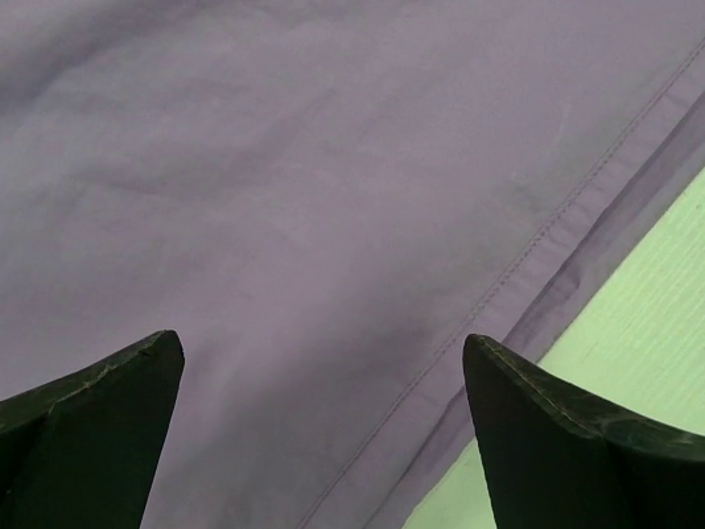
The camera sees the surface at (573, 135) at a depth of 19 cm.
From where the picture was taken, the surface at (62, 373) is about 19 cm away.
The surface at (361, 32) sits 19 cm from the camera.
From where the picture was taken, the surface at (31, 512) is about 8 cm away.
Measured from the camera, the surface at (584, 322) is 20 cm away.
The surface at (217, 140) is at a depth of 19 cm.
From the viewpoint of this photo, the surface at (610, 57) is 19 cm away.
